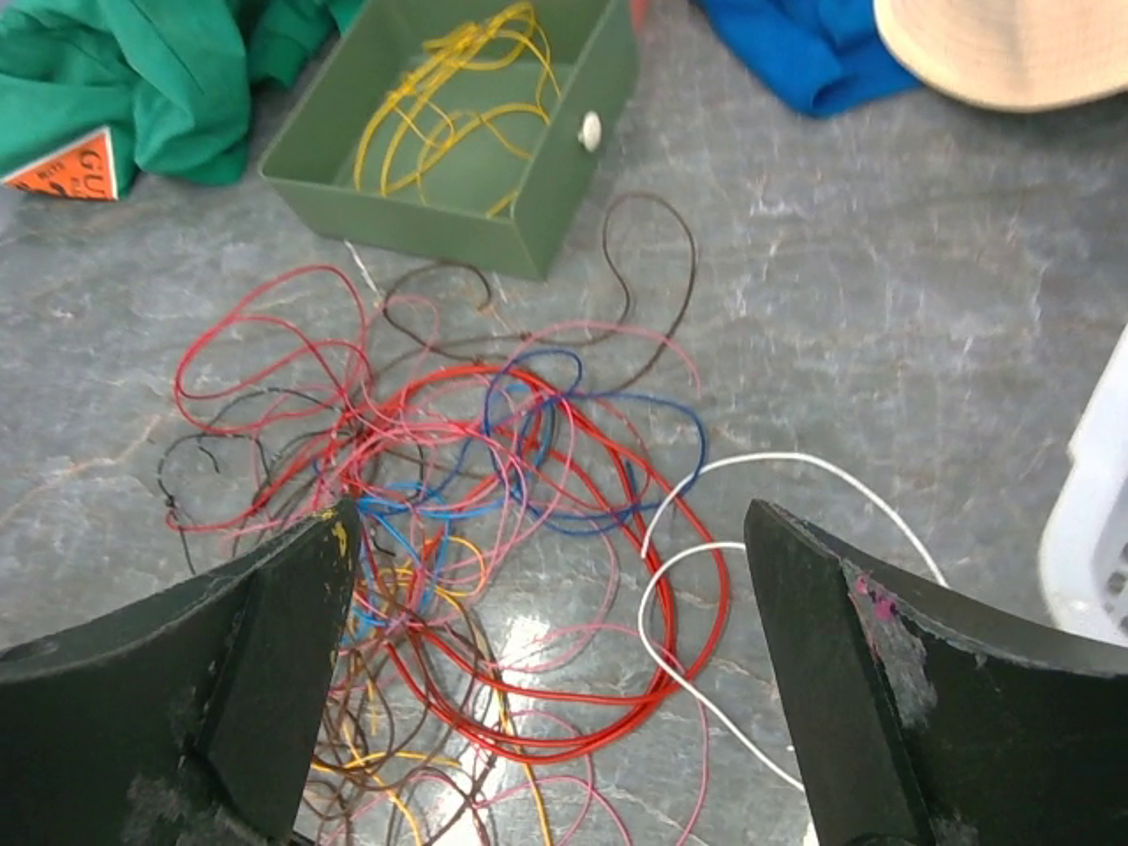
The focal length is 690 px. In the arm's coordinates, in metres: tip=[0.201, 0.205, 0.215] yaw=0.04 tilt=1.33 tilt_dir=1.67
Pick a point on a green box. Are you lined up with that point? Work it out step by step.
Green box: at (307, 163)
Spot straight below the gripper: (664, 649)
Gap right in the image ≈ -0.219 m
Gap up in the image ≈ 0.329 m
Image right, in the arm's axes = (cos(yaw), sin(yaw)) = (cos(0.04), sin(0.04)) = (0.999, 0.040)
Image up, in the arm's axes = (-sin(yaw), cos(yaw)) = (-0.040, 0.999)
Move = gap right × image right + gap up × image up = -0.219 × (0.999, 0.040) + 0.329 × (-0.040, 0.999) = (-0.232, 0.320) m
New position = tip + move = (0.201, 0.205) + (-0.232, 0.320) = (-0.031, 0.525) m
Distance to move = √((-0.232)² + 0.320²) = 0.395 m
Lined up (within 0.02 m)? 0.395 ≥ 0.02, so no
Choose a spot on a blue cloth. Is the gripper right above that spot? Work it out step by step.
Blue cloth: at (816, 51)
Spot straight below the gripper: (664, 649)
Gap right in the image ≈ 0.125 m
Gap up in the image ≈ 0.353 m
Image right, in the arm's axes = (cos(yaw), sin(yaw)) = (cos(0.04), sin(0.04)) = (0.999, 0.040)
Image up, in the arm's axes = (-sin(yaw), cos(yaw)) = (-0.040, 0.999)
Move = gap right × image right + gap up × image up = 0.125 × (0.999, 0.040) + 0.353 × (-0.040, 0.999) = (0.111, 0.358) m
New position = tip + move = (0.201, 0.205) + (0.111, 0.358) = (0.312, 0.563) m
Distance to move = √(0.111² + 0.358²) = 0.375 m
Lined up (within 0.02 m)? 0.375 ≥ 0.02, so no
